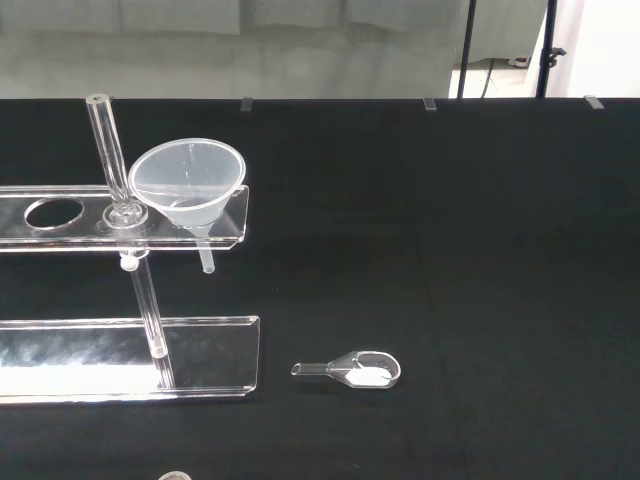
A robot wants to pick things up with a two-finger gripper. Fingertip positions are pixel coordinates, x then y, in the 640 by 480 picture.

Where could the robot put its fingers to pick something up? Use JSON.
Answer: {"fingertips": [[366, 388], [367, 346]]}

